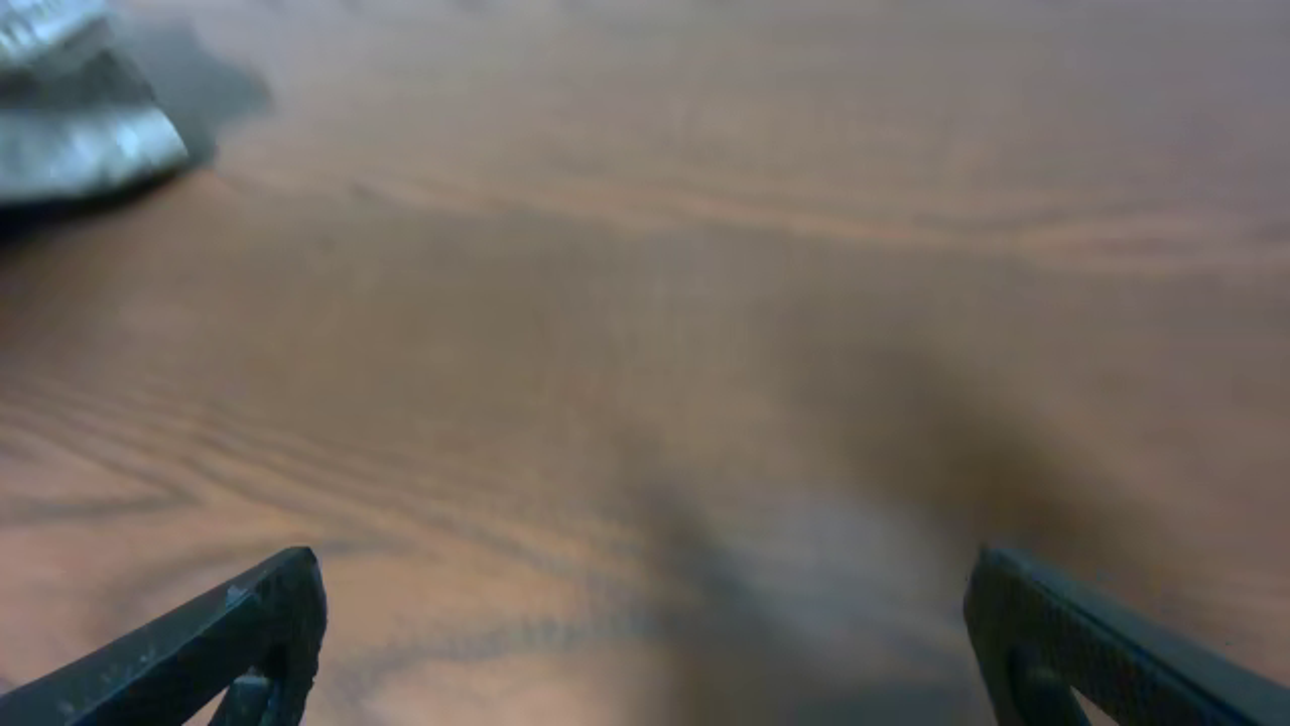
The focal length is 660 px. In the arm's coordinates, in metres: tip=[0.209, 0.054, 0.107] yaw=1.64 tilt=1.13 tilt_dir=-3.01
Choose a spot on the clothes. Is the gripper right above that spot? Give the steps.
Clothes: at (71, 122)
Spot straight below the gripper: below the image
Error right in the image ≈ -0.320 m
Error up in the image ≈ 0.288 m
Image right, in the arm's axes = (cos(yaw), sin(yaw)) = (cos(1.64), sin(1.64)) = (-0.069, 0.998)
Image up, in the arm's axes = (-sin(yaw), cos(yaw)) = (-0.998, -0.069)
Move = error right × image right + error up × image up = -0.320 × (-0.069, 0.998) + 0.288 × (-0.998, -0.069) = (-0.265, -0.339) m
Target = tip + move = (0.209, 0.054) + (-0.265, -0.339) = (-0.056, -0.285) m
Length of the move = √((-0.265)² + (-0.339)²) = 0.430 m
Lined up (within 0.02 m)? 0.430 ≥ 0.02, so no
